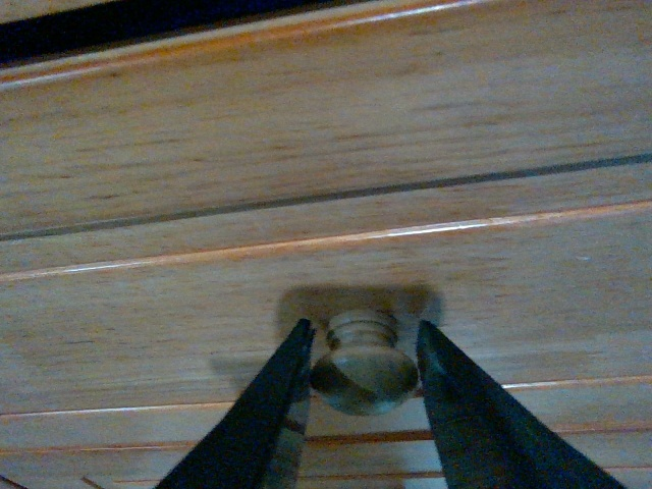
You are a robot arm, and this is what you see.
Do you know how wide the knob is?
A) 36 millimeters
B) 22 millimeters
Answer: B
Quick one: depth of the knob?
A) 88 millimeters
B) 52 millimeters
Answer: A
